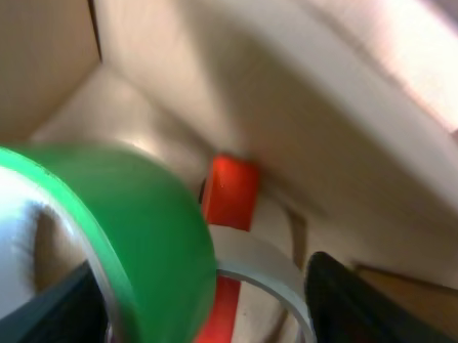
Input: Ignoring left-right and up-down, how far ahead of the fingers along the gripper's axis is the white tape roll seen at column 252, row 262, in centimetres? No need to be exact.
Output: 2 centimetres
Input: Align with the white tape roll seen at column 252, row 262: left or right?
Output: right
